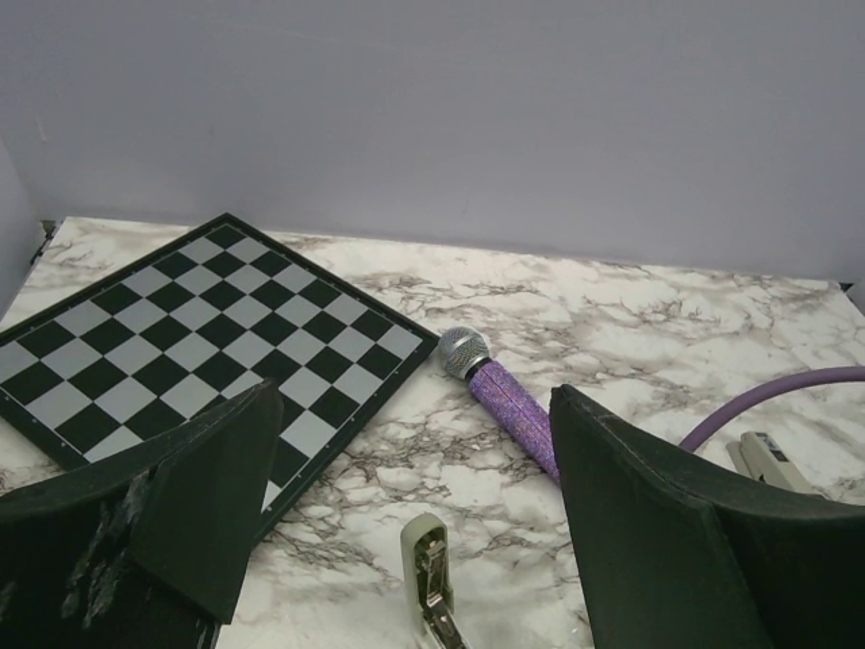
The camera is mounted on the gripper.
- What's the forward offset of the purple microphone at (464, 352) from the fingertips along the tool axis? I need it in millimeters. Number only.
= 246
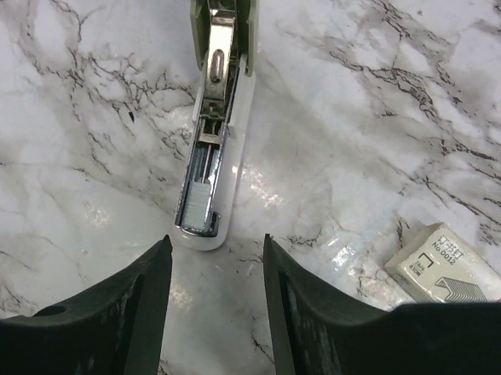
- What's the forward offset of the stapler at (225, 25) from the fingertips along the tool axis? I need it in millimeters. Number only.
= 76
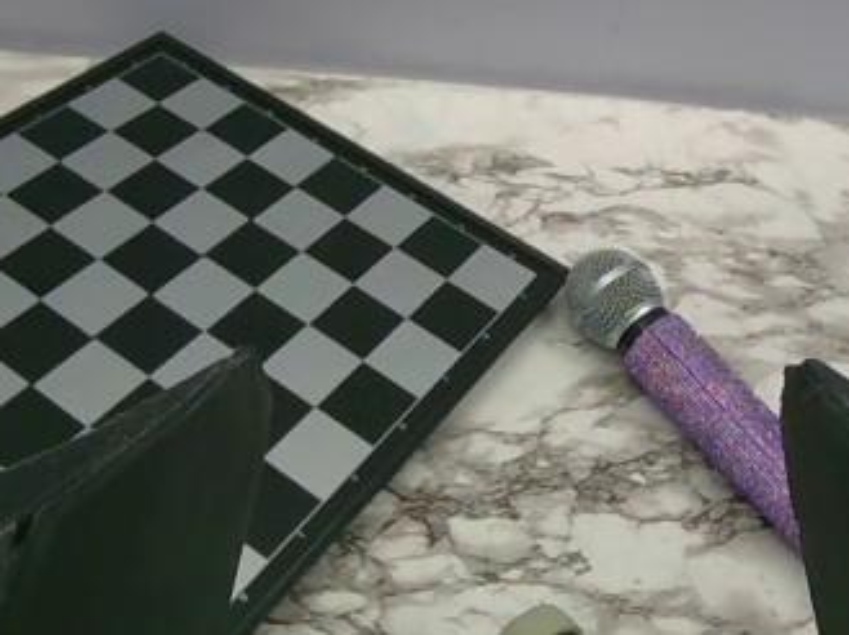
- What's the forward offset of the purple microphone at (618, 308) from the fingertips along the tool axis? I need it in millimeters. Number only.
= 241
